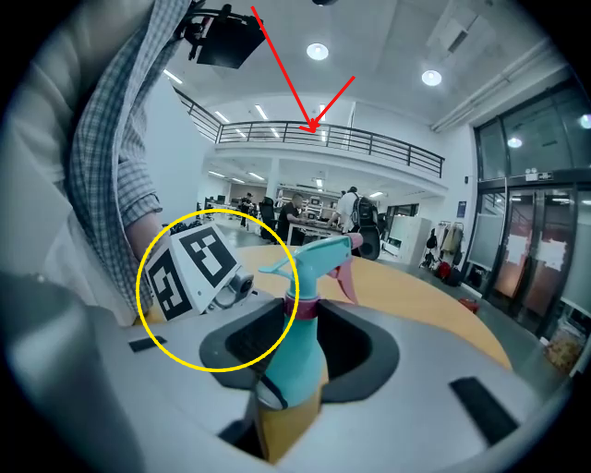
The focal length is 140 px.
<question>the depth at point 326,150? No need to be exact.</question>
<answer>11 ft</answer>
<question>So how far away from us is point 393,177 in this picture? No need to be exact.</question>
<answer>11 ft</answer>
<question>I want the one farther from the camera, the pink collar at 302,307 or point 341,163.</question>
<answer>point 341,163</answer>
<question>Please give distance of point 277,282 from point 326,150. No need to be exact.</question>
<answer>13 ft</answer>
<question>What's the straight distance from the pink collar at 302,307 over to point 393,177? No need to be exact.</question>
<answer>15 ft</answer>
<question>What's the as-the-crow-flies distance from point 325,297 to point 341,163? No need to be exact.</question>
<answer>13 ft</answer>
